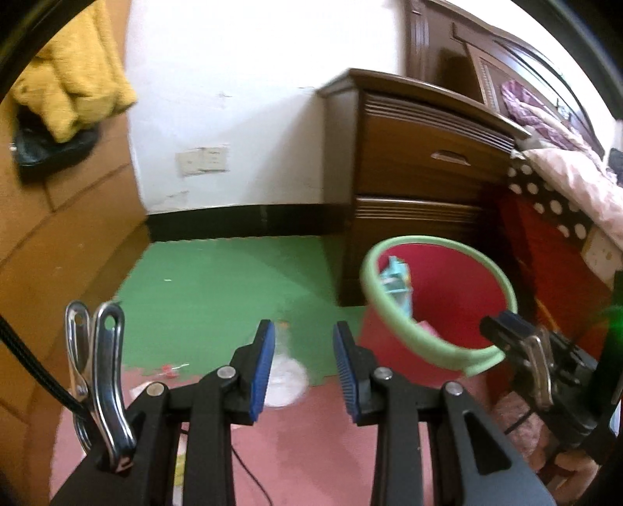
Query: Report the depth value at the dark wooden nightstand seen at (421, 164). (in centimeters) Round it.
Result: 37 cm.
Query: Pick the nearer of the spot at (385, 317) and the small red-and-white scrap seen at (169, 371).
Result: The spot at (385, 317).
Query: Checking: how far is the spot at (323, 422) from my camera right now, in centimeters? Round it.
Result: 36 cm.
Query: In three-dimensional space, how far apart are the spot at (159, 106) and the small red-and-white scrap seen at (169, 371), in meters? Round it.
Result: 0.78 m.
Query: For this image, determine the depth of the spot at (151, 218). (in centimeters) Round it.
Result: 79 cm.
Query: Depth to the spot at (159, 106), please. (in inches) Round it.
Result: 21 in.
